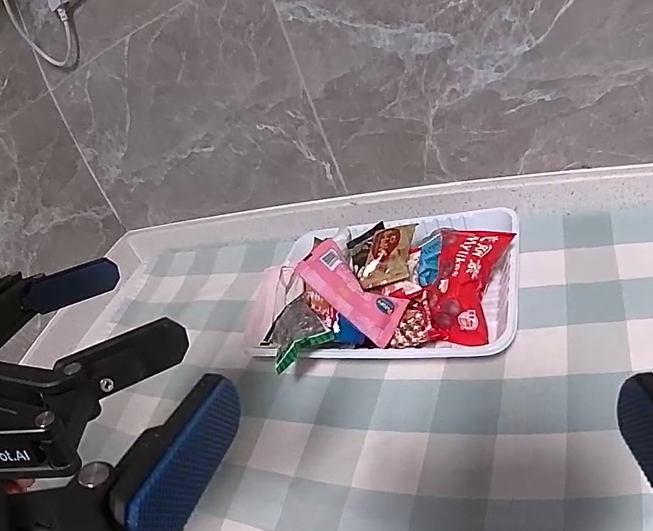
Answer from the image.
What's the camera's distance to the long pink packet at pixel column 351, row 295? -> 41.3 centimeters
Check whether the distance from the camera to the white tray at pixel column 505, row 317 is below 90 centimeters. Reply YES or NO. -> YES
Distance from the long pink packet at pixel column 351, row 295 to the white tray at pixel column 505, row 317? -> 13.7 centimeters
Which has the larger depth value, the spot at pixel column 375, row 313 or the spot at pixel column 152, row 204? -> the spot at pixel column 152, row 204
Estimate depth: the spot at pixel column 490, row 374. -> 36.2 centimeters
